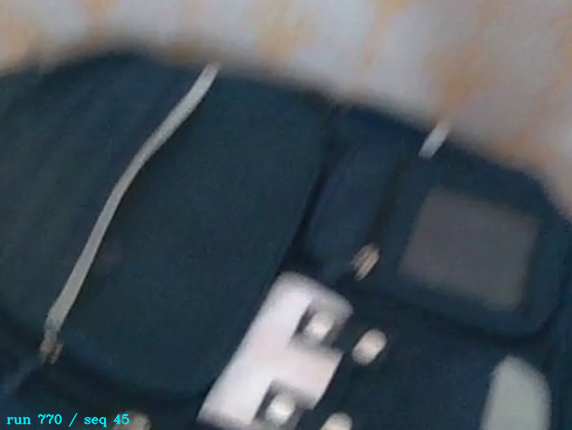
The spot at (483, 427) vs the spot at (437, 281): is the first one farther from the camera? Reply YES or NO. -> NO
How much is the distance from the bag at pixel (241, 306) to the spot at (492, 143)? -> roughly 11.1 inches
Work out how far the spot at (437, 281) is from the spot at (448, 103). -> roughly 6.9 inches
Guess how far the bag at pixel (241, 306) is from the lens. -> roughly 17.3 inches
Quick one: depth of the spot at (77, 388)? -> roughly 15.4 inches
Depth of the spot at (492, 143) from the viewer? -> roughly 23.8 inches
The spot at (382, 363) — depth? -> roughly 17.0 inches
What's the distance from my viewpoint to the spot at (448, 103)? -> roughly 22.9 inches
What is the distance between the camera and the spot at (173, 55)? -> roughly 22.9 inches
